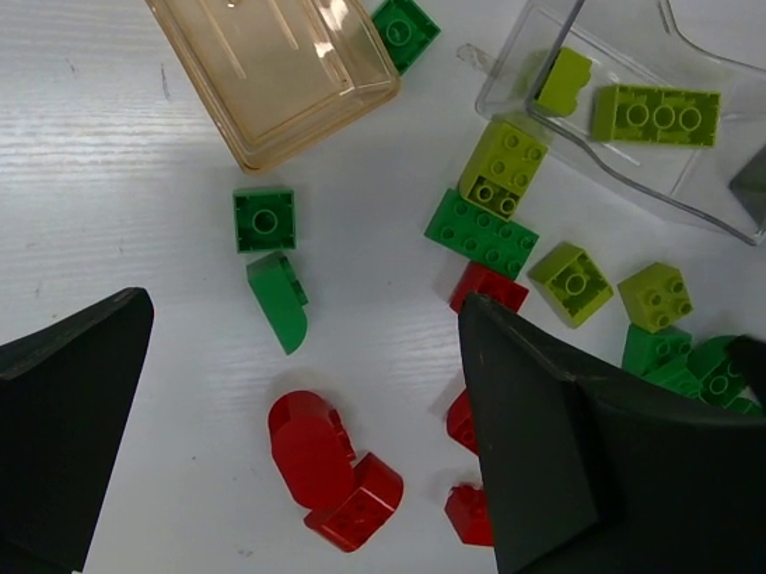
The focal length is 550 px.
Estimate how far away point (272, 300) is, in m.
0.288
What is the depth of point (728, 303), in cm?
37.1
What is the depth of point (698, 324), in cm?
37.0
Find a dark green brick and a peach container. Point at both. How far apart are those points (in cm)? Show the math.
Dark green brick: pixel (404, 28), depth ≈ 28.2 cm
Peach container: pixel (247, 23), depth ≈ 28.5 cm
Difference across the image ≈ 8.1 cm
Depth difference = 28.5 - 28.2 = 0.3 cm
Total distance = sqrt(difference across the image^2 + depth difference^2) = sqrt(8.1^2 + 0.3^2) = 8.1 cm
